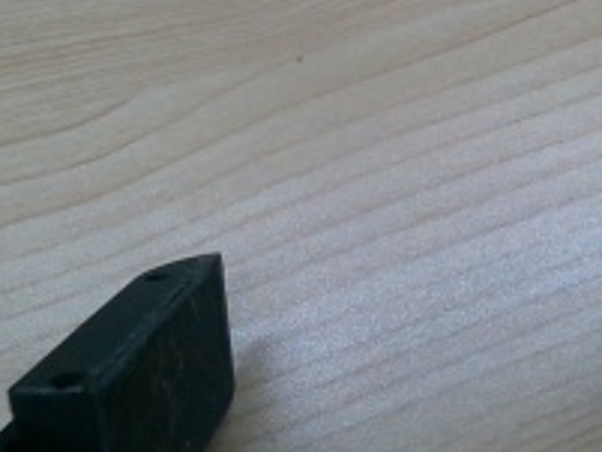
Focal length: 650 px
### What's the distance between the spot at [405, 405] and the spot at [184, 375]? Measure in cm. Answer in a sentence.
The direct distance between the spot at [405, 405] and the spot at [184, 375] works out to 3.8 centimetres.

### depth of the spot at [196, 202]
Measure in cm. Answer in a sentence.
The camera sees the spot at [196, 202] at a depth of 12.5 centimetres.

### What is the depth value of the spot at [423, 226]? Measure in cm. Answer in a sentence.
Seen from the camera, the spot at [423, 226] lies at a depth of 11.5 centimetres.

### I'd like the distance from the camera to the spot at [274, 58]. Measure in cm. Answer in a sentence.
The z-distance from the camera to the spot at [274, 58] is 14.1 centimetres.

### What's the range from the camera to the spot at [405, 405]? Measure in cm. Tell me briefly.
The spot at [405, 405] sits 9.9 centimetres from the camera.

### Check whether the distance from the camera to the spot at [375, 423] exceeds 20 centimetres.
nope

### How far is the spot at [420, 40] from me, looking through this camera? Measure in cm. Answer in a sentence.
From where the picture was taken, the spot at [420, 40] is about 13.9 centimetres away.

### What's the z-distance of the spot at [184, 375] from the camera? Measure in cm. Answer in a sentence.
The estimated depth of the spot at [184, 375] from the camera is 7.7 centimetres.

